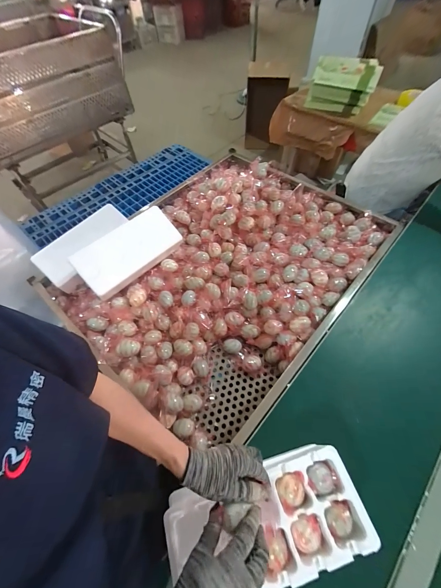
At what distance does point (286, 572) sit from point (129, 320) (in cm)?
63.9

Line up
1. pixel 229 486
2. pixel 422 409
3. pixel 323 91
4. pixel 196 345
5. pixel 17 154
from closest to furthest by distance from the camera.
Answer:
pixel 229 486, pixel 422 409, pixel 196 345, pixel 323 91, pixel 17 154

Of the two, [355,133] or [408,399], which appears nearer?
[408,399]

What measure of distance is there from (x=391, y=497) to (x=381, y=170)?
0.981 metres

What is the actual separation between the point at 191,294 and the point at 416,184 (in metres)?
0.864

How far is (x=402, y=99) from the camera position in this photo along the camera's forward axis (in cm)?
119.2

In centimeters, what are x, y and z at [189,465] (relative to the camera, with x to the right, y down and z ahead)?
(-4.3, 23.6, 33.3)

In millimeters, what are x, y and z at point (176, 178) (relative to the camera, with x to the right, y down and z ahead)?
(-239, -621, 1307)

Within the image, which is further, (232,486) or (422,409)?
(422,409)

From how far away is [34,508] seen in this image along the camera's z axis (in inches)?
7.25

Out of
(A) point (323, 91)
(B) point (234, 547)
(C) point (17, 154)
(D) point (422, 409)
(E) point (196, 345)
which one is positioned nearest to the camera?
(B) point (234, 547)

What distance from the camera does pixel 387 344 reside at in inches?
23.65

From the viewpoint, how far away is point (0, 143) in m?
1.431

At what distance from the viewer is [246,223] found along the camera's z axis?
864 mm

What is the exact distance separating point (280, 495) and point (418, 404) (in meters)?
0.374

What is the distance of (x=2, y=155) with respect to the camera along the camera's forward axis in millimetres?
1475

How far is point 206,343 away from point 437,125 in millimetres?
914

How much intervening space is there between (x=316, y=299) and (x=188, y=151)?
117.2 centimetres

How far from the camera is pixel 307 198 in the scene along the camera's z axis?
0.937 metres

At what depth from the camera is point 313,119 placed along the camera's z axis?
125.0cm

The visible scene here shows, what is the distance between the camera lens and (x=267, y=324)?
71.8 centimetres

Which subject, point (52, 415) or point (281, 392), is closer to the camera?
point (52, 415)

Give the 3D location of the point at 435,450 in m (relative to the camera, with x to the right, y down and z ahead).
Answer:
(0.429, 0.313, 0.485)
